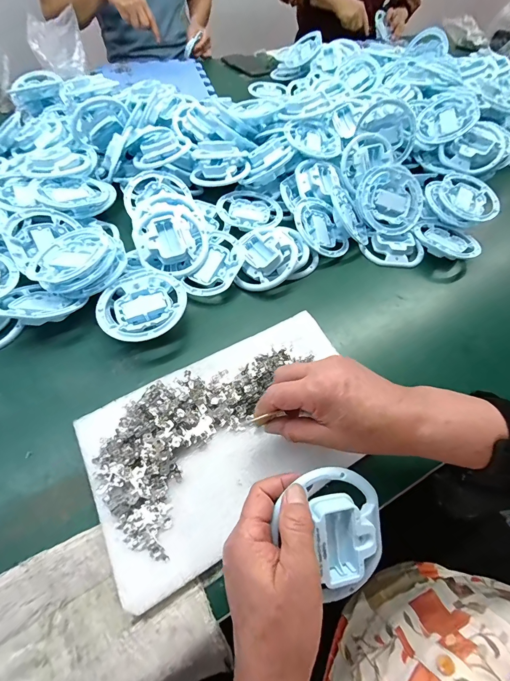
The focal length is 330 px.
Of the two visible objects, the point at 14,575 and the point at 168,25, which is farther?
the point at 168,25

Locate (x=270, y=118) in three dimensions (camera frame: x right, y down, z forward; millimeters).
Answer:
(30, -427, 627)

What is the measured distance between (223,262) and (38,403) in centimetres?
29.2

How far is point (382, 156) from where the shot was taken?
57.3cm

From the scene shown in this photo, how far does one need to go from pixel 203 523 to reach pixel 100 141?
2.148 feet

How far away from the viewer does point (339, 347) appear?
43.5cm

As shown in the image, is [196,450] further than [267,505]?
Yes

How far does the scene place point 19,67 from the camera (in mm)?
1040

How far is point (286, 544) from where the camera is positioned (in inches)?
8.86

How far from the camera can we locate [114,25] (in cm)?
107.9

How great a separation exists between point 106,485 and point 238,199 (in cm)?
47.3

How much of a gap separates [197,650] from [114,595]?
0.259ft

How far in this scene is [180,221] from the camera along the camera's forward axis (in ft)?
1.525

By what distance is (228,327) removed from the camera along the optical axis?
0.456m

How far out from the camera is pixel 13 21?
3.197ft

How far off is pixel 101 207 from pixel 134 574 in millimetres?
510

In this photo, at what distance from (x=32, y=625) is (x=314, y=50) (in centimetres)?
121.7

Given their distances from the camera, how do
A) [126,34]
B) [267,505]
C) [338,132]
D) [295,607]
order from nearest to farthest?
[295,607], [267,505], [338,132], [126,34]

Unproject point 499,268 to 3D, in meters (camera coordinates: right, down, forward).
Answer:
(0.483, -0.142, 0.644)

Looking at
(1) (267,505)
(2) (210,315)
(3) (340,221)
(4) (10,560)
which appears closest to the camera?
(1) (267,505)

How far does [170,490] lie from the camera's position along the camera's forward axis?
0.304 m

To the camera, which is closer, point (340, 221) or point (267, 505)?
point (267, 505)

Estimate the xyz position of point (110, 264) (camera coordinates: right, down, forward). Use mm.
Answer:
(-191, -101, 430)
